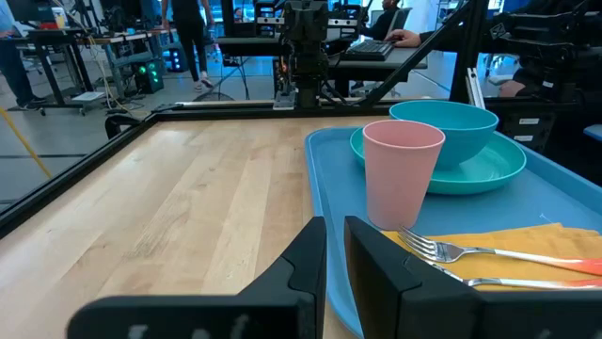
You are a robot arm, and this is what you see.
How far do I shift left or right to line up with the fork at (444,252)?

13.3 centimeters right

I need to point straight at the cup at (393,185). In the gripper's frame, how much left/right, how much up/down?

8.4 centimeters right and 6.6 centimeters down

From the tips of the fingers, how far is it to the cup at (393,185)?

22.7 centimeters

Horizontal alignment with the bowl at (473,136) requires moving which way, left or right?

right

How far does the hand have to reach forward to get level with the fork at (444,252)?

16.6 centimeters

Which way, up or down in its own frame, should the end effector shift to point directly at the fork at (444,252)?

down

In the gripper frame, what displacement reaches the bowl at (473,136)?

22.0 centimeters right, 3.8 centimeters down and 30.9 centimeters forward

